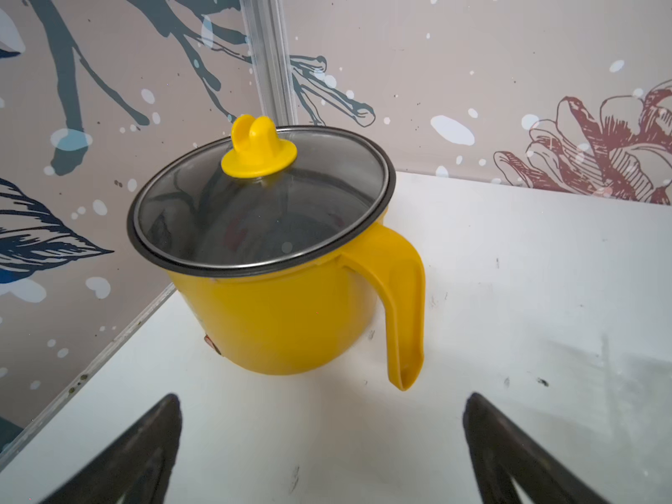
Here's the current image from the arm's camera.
Where in the image do you see the yellow pot, and how far from the camera (in m)?
=> (281, 315), 0.15 m
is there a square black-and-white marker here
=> no
